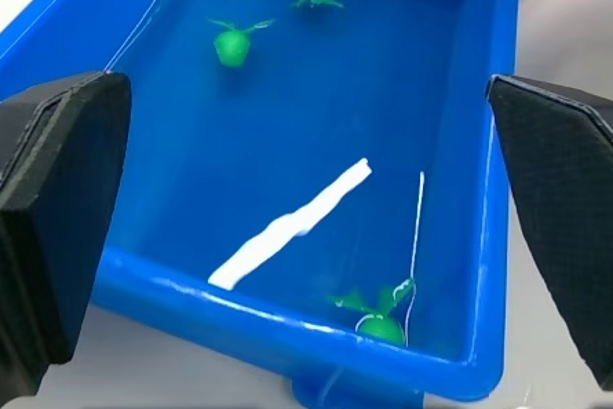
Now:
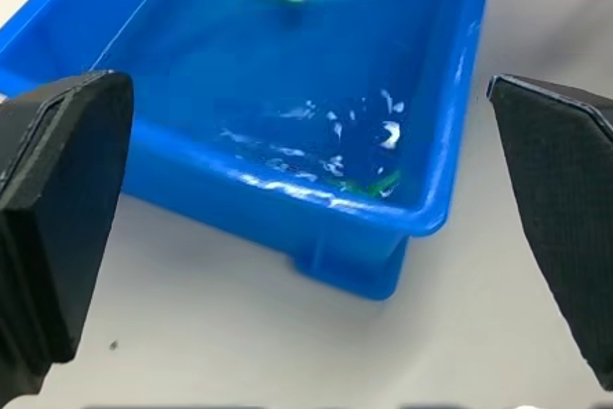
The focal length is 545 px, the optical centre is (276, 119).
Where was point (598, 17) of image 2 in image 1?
[611, 69]
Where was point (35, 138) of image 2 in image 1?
on the gripper
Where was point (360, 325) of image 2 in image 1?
out of view
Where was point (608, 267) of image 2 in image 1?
on the gripper
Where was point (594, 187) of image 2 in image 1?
on the gripper
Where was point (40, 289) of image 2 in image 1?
on the gripper
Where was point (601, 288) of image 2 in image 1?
on the gripper
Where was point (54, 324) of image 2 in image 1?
on the gripper
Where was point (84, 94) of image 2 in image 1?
on the gripper
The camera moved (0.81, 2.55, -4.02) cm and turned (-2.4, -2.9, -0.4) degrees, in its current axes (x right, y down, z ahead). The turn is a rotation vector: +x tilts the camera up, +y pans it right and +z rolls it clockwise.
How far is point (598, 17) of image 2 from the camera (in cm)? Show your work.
Match in image 1: (611, 69)
Lens distortion: too large to triangulate
Estimated depth ~ 36.2 cm
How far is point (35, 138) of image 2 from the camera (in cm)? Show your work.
Match in image 1: it moves with the camera, so can't triangulate
Estimated depth ~ 6.6 cm
